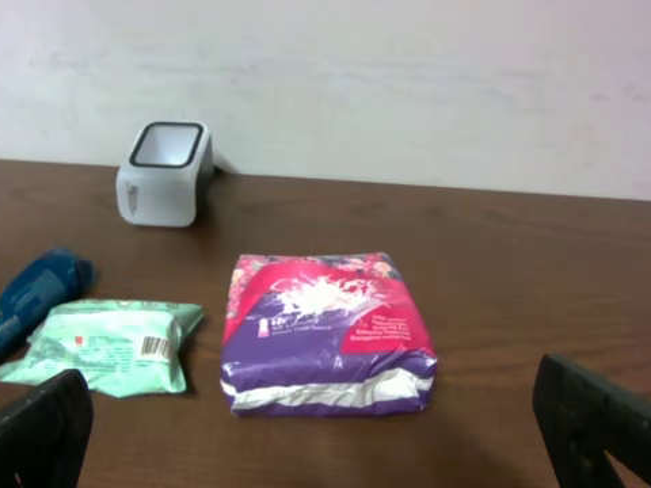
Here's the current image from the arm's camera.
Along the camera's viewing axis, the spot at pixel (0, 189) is 560 millimeters out.
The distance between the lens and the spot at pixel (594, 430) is 78 millimeters.
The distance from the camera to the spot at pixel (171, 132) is 518 millimeters.
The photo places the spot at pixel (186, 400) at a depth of 294 millimeters.
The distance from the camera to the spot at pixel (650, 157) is 590 millimeters.
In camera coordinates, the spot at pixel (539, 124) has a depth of 577 millimeters.
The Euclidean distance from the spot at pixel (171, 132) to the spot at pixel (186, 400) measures 341 millimeters.
